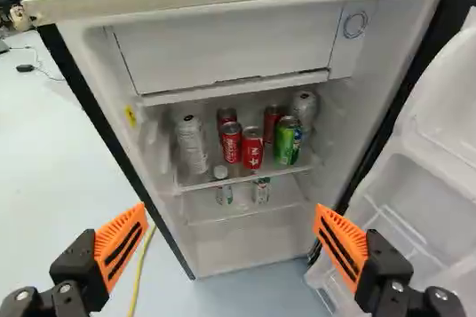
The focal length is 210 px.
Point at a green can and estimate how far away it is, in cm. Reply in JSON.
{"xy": [288, 128], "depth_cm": 48.7}
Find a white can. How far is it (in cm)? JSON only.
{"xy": [189, 128], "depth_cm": 46.2}
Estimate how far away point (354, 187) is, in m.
0.47
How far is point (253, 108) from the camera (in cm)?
60.6
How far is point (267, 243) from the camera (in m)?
0.80
